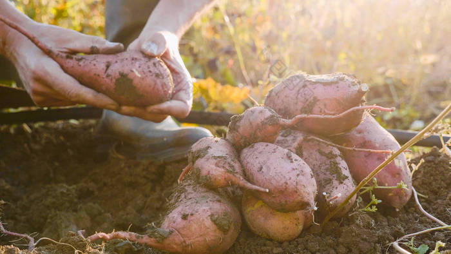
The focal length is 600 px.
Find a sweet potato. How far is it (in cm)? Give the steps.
Position in the image: (274, 122)
Edge pixels: (227, 131), (390, 108)
Size in pixels = sqrt((390 - 227)^2 + (131 - 108)^2) = 165 px
Real size: about 17.0 cm
Depth = focal length * real size / size in pixels = 600 * 17.0 / 165 = 61.8 cm
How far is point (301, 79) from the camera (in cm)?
65.6
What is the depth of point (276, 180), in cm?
58.2
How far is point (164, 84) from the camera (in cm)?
71.1
